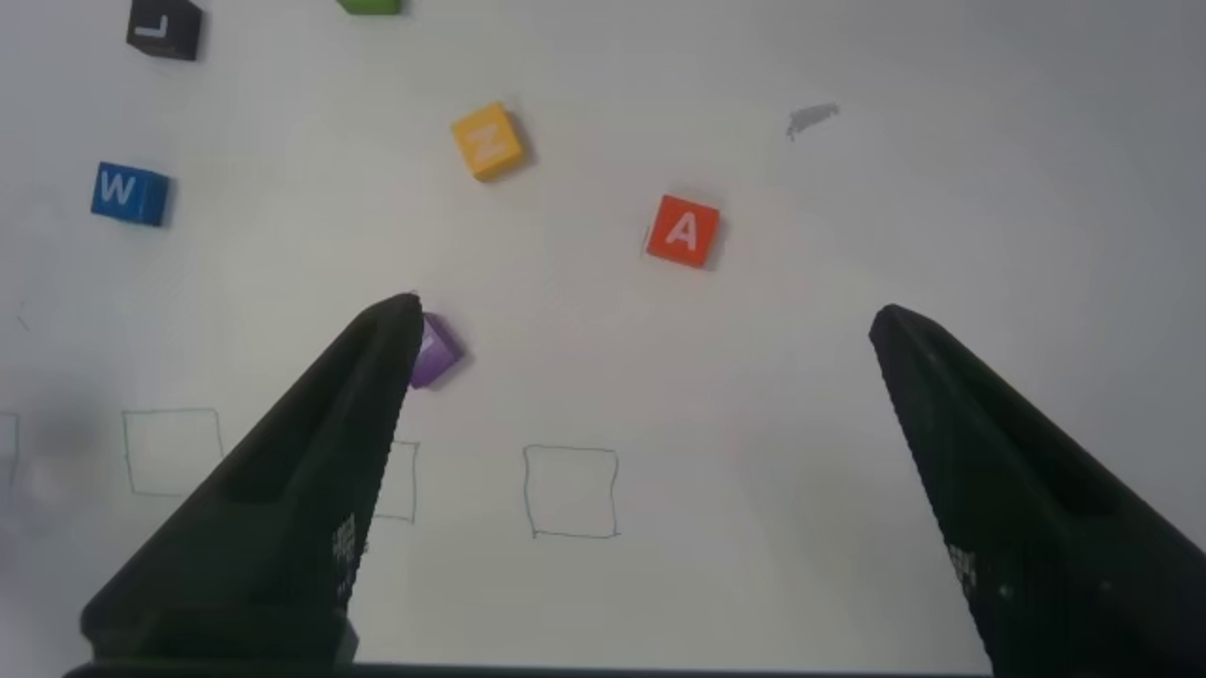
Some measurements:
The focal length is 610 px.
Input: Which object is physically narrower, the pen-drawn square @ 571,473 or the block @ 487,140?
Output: The block
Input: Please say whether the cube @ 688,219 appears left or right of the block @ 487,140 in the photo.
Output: Right
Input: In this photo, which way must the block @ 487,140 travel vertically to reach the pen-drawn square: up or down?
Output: Down
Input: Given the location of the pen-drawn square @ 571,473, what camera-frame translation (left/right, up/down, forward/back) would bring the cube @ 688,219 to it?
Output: Left by 60 millimeters, down by 132 millimeters and forward by 21 millimeters
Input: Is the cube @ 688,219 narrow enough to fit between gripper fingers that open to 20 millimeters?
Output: No
